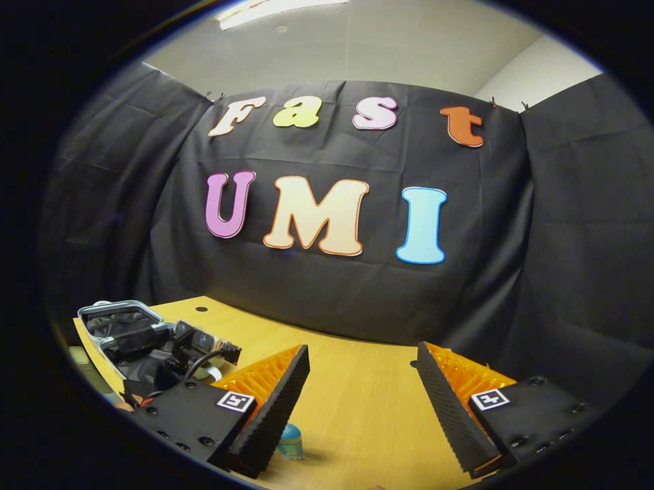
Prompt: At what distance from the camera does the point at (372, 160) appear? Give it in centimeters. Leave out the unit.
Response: 80.4

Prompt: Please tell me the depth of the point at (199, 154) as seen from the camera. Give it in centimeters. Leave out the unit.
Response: 95.6

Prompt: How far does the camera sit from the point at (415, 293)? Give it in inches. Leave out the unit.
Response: 28.4

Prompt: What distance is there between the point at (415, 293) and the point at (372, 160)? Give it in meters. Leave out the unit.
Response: 0.607

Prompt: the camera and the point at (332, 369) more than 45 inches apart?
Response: no

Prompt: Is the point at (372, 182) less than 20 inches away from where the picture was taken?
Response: no

